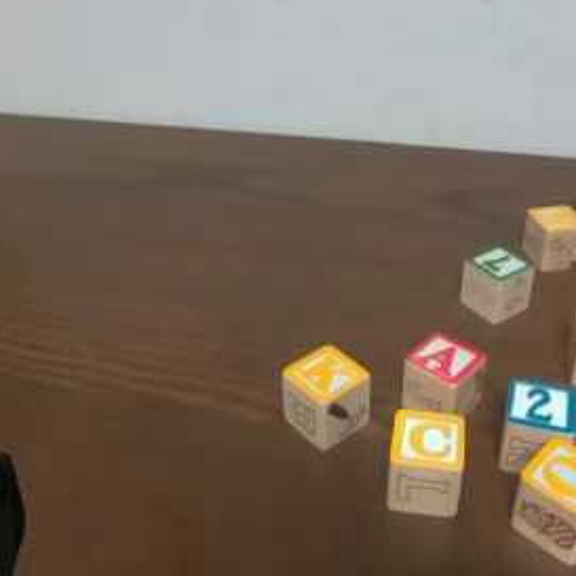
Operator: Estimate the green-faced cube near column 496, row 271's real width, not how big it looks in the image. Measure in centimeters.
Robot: That'd be about 4 centimeters.
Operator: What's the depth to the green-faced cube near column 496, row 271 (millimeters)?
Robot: 389 millimeters, roughly.
